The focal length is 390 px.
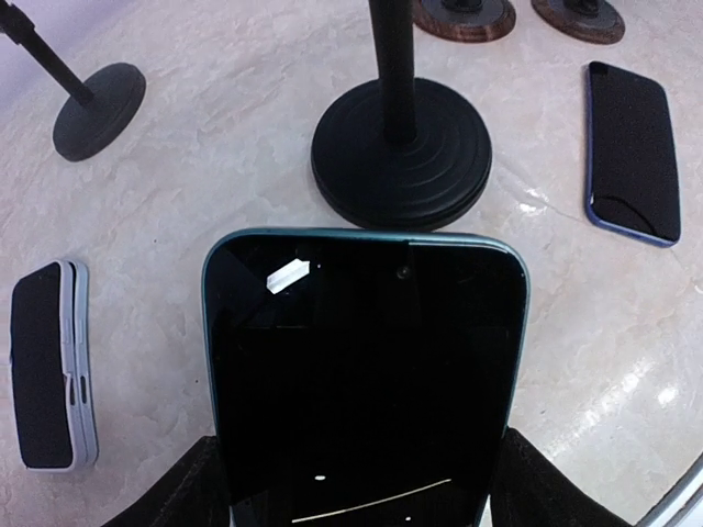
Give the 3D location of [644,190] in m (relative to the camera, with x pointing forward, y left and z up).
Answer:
(0.199, -0.188, 0.047)

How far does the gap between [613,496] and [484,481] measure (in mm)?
151

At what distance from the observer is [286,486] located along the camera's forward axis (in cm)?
8.7

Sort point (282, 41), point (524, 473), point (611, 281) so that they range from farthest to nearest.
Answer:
point (282, 41)
point (611, 281)
point (524, 473)

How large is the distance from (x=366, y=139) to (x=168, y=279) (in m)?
0.15

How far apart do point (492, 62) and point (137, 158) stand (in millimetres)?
288

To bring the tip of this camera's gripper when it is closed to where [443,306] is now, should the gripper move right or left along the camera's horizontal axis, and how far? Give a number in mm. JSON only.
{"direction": "right", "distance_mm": 17}

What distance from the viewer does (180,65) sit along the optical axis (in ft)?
1.00

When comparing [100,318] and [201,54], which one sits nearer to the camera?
[100,318]

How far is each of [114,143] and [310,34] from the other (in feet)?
0.64

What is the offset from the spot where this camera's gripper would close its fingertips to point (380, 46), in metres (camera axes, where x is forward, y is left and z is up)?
(0.057, -0.011, 0.146)

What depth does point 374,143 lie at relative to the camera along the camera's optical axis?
221 millimetres

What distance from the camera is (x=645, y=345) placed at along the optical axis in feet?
0.58

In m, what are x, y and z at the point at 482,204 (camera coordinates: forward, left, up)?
(0.219, -0.077, 0.035)

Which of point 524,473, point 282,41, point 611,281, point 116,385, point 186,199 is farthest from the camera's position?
point 282,41

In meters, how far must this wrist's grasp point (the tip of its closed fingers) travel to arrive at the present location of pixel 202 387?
0.15

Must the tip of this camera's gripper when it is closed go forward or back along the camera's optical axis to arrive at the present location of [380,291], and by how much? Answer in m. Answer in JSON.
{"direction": "back", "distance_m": 0.017}

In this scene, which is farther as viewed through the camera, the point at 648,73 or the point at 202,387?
the point at 648,73

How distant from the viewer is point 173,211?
9.85 inches

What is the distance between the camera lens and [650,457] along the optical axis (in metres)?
0.16

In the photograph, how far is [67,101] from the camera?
11.86 inches

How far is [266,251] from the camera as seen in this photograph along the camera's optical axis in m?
0.08

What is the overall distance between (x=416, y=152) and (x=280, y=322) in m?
0.16

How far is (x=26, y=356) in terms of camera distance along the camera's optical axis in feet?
0.67

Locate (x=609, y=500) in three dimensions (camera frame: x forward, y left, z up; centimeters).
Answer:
(15.4, -14.2, -13.1)

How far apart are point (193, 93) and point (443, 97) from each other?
0.20 m

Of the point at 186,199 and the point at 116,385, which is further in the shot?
the point at 186,199
